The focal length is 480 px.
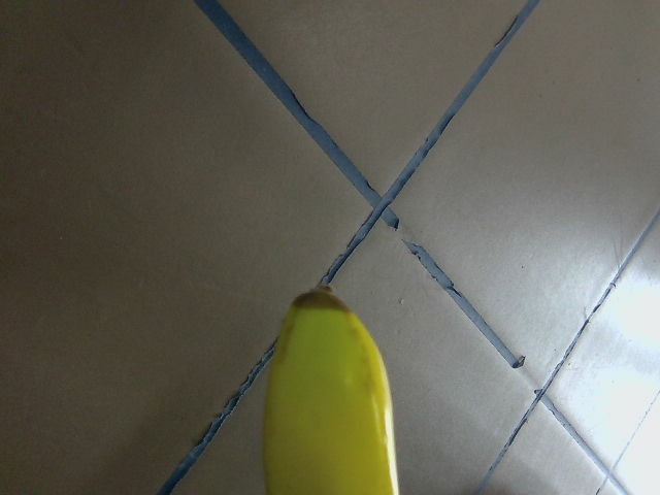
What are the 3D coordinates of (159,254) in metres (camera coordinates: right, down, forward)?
(-0.100, 0.002, 0.280)

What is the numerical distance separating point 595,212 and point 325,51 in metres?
0.41

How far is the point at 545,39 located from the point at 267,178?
0.29m

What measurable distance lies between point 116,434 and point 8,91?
0.20 m

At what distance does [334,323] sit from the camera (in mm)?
160

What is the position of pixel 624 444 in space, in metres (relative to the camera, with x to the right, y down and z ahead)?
(0.523, 0.347, 0.849)

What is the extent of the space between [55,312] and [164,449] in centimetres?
12.3

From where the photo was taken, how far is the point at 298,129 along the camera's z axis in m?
0.31

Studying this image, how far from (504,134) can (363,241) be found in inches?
6.68

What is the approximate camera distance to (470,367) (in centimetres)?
49.9

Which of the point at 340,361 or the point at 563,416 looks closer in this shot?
the point at 340,361

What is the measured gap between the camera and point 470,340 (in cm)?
48.4

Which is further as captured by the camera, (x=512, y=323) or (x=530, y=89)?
(x=512, y=323)

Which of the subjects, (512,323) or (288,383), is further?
(512,323)

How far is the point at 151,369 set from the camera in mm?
298

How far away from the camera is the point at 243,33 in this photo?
10.63 inches

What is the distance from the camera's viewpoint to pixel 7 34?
212 mm

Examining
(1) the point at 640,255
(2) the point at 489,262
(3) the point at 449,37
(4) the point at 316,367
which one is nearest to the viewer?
(4) the point at 316,367

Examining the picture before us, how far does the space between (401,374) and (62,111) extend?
0.34 metres

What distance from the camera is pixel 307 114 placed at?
30.7 centimetres

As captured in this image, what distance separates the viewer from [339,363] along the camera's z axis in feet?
0.49

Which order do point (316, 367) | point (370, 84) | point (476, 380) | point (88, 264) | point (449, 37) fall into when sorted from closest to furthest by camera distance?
point (316, 367) → point (88, 264) → point (370, 84) → point (449, 37) → point (476, 380)

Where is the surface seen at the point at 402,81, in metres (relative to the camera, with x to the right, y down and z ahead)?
(0.051, -0.120, 0.342)
